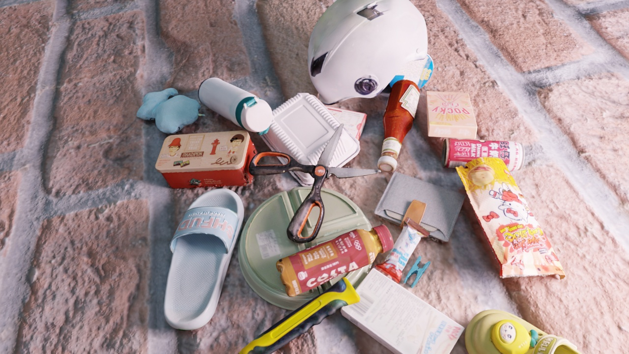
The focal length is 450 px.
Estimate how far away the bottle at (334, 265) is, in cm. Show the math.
Edge pixels: (281, 280), (391, 236)
Actual span ≈ 17.8 cm
Span in the image = sqrt((391 - 281)^2 + (280 - 236)^2) = 118 px
Distance from the camera = focal length * actual span / span in the image = 450 * 17.8 / 118 = 67.9 cm
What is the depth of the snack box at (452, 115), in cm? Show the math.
Edge pixels: (427, 116), (475, 116)
Actual span ≈ 9.3 cm
Span in the image = 475 - 427 = 48 px
Distance from the camera = focal length * actual span / span in the image = 450 * 9.3 / 48 = 87.2 cm
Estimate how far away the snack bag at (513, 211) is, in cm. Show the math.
Edge pixels: (481, 157), (533, 275)
Actual span ≈ 20.5 cm
Span in the image = sqrt((533 - 481)^2 + (275 - 157)^2) = 129 px
Distance from the camera = focal length * actual span / span in the image = 450 * 20.5 / 129 = 71.5 cm
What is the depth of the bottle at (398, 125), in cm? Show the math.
Edge pixels: (409, 80), (383, 171)
Actual span ≈ 18.3 cm
Span in the image = sqrt((409 - 383)^2 + (171 - 80)^2) = 95 px
Distance from the camera = focal length * actual span / span in the image = 450 * 18.3 / 95 = 86.7 cm
